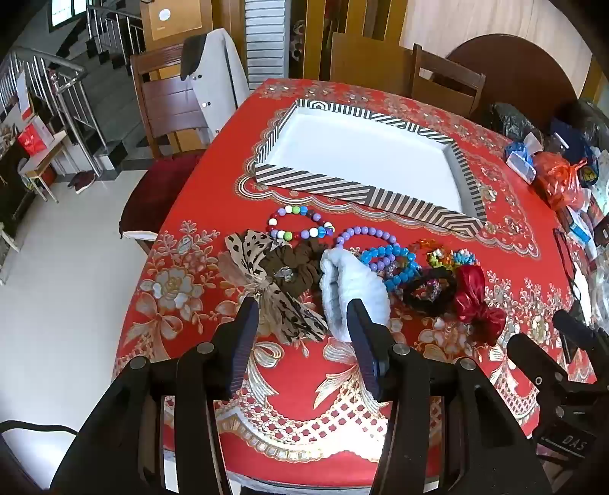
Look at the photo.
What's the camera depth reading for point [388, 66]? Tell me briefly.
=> The camera is 74.2 centimeters from point [388, 66].
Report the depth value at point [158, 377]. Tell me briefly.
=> 6.4 centimeters, roughly.
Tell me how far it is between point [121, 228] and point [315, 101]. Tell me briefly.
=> About 72.9 centimeters apart.
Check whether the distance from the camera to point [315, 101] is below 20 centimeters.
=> No
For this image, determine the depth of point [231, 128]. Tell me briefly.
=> It's about 38.7 centimeters away.
